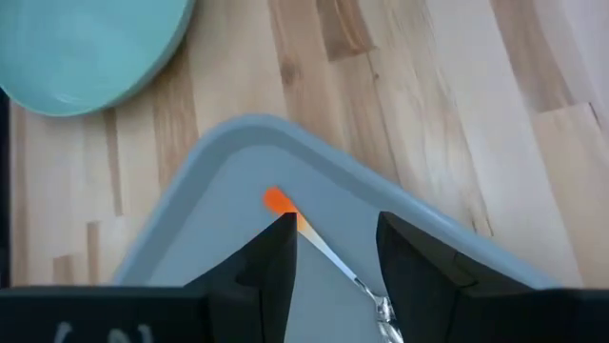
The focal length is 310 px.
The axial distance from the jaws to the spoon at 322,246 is 11.1 centimeters.
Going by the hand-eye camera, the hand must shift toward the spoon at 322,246 down.
